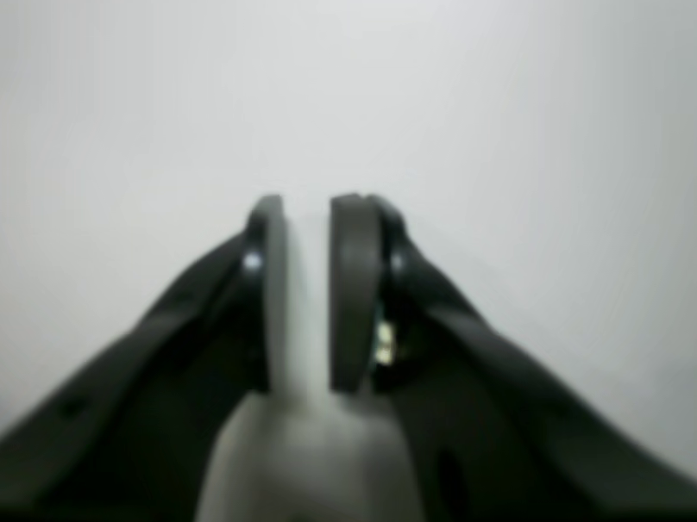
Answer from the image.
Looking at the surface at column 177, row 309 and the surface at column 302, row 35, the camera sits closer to the surface at column 177, row 309.
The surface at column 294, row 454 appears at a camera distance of 15.0 centimeters.
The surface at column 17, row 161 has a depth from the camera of 13.3 centimeters.
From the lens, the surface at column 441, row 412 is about 8.0 centimeters away.
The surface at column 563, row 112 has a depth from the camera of 12.1 centimeters.
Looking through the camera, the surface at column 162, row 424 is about 6.9 centimeters away.
